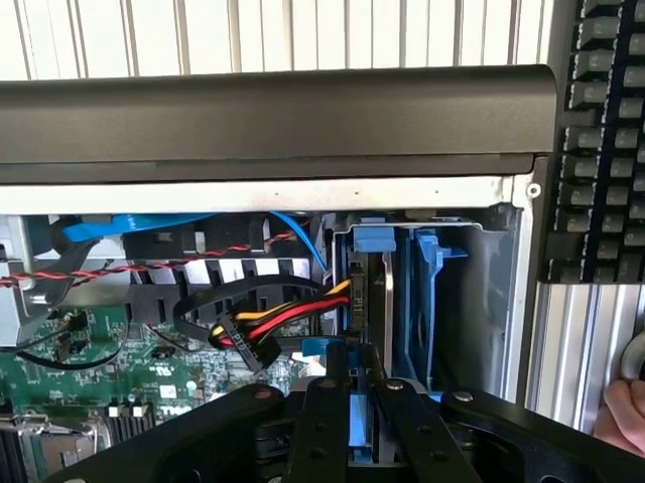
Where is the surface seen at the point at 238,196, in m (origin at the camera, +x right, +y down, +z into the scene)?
(-0.030, -0.018, 0.142)

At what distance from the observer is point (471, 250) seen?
19.3 cm

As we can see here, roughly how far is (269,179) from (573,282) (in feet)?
0.846

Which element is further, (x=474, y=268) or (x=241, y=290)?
(x=241, y=290)

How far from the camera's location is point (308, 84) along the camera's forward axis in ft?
0.444

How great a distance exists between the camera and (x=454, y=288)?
21.7 centimetres

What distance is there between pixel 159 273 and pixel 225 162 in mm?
116

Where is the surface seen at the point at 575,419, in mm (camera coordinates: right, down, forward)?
(225, 154, 348)

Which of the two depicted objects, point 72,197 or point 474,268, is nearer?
point 72,197

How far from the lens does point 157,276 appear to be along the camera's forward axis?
22.9 cm

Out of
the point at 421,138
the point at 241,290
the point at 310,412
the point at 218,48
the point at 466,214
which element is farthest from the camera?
the point at 218,48

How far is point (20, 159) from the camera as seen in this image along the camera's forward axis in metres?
0.142

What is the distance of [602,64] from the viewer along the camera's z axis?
251 millimetres

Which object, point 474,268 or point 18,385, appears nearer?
point 474,268

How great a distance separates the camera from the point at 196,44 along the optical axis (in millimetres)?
297

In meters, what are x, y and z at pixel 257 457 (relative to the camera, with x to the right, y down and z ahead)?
(-0.016, 0.052, 0.097)

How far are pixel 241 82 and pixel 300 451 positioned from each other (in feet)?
0.384

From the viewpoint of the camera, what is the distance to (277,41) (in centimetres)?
29.5

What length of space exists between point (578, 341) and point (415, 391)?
30.4 cm

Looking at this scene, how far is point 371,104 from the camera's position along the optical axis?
134mm

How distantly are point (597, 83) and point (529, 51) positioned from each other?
0.181 feet

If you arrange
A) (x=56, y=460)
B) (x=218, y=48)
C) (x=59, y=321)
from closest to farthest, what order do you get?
1. (x=218, y=48)
2. (x=59, y=321)
3. (x=56, y=460)
